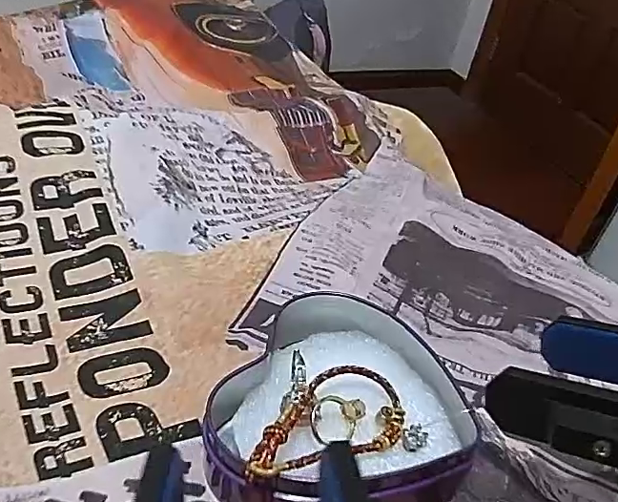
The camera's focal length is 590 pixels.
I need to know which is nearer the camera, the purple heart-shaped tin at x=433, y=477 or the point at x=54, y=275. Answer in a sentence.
Pretty sure it's the purple heart-shaped tin at x=433, y=477.

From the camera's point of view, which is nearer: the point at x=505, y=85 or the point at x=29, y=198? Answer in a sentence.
The closer one is the point at x=29, y=198.

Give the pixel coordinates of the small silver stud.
x=412, y=436

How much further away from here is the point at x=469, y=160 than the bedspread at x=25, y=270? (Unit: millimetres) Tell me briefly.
1613 mm farther.

